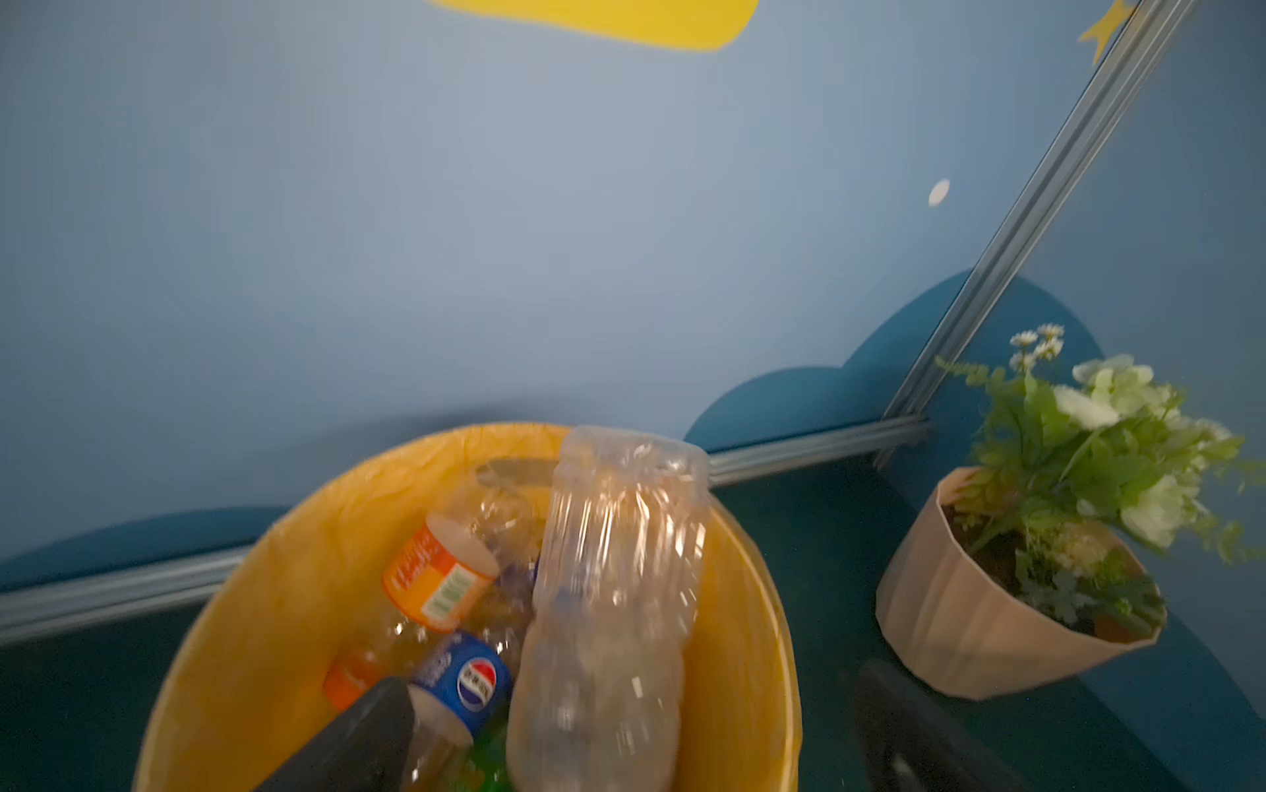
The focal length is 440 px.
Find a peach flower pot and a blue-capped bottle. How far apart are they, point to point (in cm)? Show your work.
Peach flower pot: pixel (969, 639), depth: about 43.1 cm
Blue-capped bottle: pixel (459, 686), depth: about 27.1 cm
Gap in the image plane: about 44.1 cm
Depth gap = 43.1 - 27.1 = 16.0 cm
Distance = sqrt(gap in the image plane^2 + depth gap^2) = sqrt(44.1^2 + 16.0^2) = 46.9 cm
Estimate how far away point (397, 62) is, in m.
0.256
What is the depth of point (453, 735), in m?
0.263
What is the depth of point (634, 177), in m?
0.349
